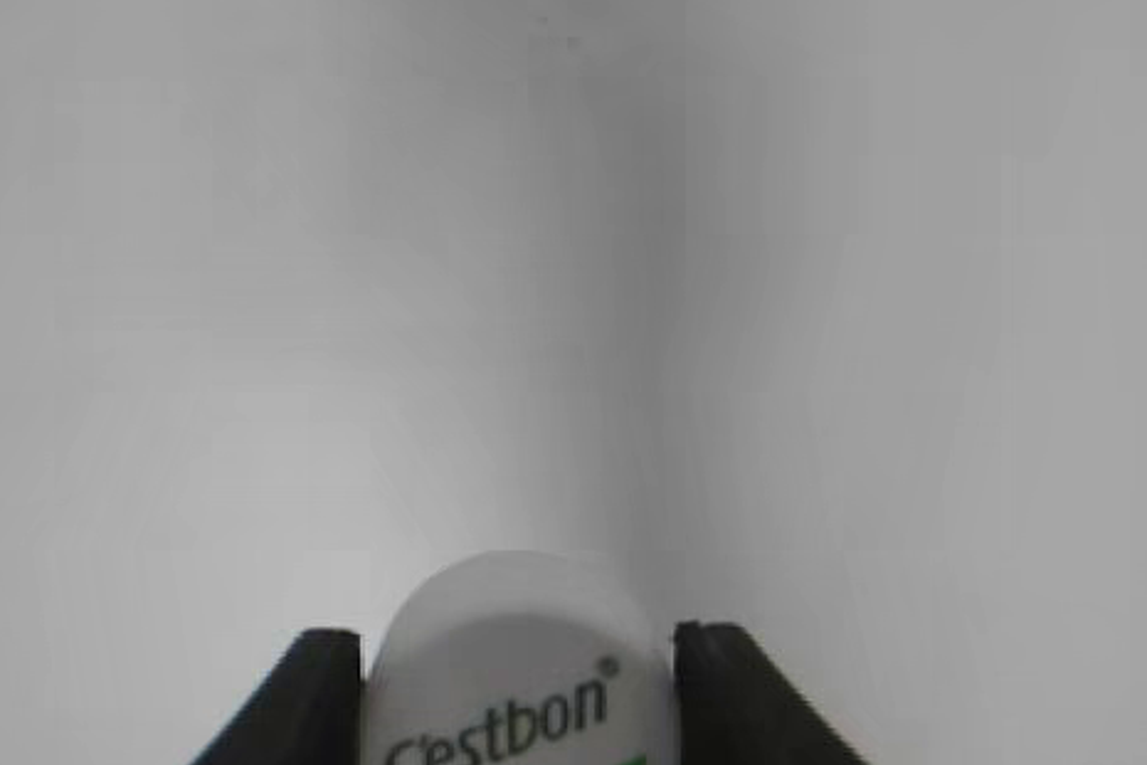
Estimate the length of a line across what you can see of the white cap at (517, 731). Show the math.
True span ≈ 2.8 cm
Edges: (361, 731), (677, 731)
Span in the image = 677 − 361 = 316 px
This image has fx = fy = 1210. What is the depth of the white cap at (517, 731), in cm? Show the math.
Distance = focal length × true span ÷ span in the image = 1210 × 2.8 ÷ 316 = 10.7 cm
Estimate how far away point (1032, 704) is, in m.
0.310
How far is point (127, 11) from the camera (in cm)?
26.1
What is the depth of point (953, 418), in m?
0.293
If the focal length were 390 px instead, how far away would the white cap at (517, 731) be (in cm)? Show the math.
Distance = focal length × true span ÷ span in the image = 390 × 2.8 ÷ 316 = 3.5 cm
